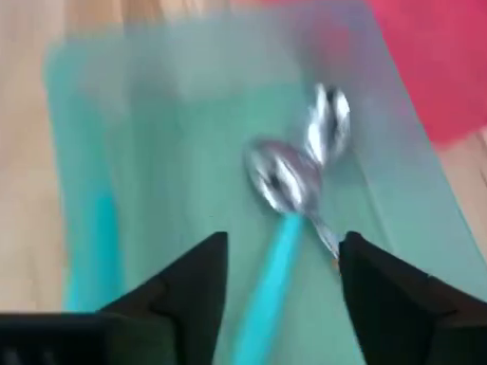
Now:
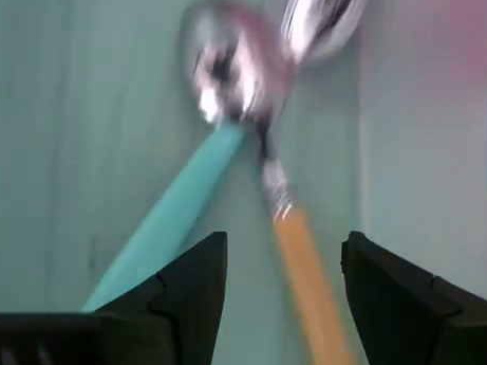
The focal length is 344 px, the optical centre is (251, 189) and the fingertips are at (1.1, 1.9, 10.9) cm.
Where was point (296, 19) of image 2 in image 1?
[311, 142]
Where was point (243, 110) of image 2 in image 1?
[295, 205]
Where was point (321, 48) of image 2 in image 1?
[332, 154]
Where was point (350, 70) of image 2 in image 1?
[355, 164]
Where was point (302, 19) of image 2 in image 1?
[316, 143]
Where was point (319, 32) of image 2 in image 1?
[328, 147]
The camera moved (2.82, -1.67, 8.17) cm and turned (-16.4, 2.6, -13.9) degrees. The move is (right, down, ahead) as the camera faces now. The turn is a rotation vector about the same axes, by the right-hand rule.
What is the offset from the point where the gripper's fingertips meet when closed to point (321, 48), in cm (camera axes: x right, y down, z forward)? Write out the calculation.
In image 1: (332, 154)
Lens distortion: small, but the parallax is too slight for a reliable depth
Estimated depth ≈ 14.6 cm
Right of the camera = (x - centre x) · depth / focal length = (321 - 251) · 14.6 / 344 = 3.0 cm
Down from the camera = (y - centre y) · depth / focal length = (48 - 189) · 14.6 / 344 = -6.0 cm
Offset = (right, down, depth) - fingertips = (3.0, -6.0, 14.6) - (1.1, 1.9, 10.9) = (1.9, -7.9, 3.7) cm
Between the fingers? no
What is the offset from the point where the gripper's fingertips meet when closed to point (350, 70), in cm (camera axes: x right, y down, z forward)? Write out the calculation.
In image 1: (355, 164)
Lens distortion: small, but the parallax is too slight for a reliable depth
Estimated depth ≈ 15.1 cm
Right of the camera = (x - centre x) · depth / focal length = (350 - 251) · 15.1 / 344 = 4.3 cm
Down from the camera = (y - centre y) · depth / focal length = (70 - 189) · 15.1 / 344 = -5.2 cm
Offset = (right, down, depth) - fingertips = (4.3, -5.2, 15.1) - (1.1, 1.9, 10.9) = (3.2, -7.1, 4.2) cm
Between the fingers? no
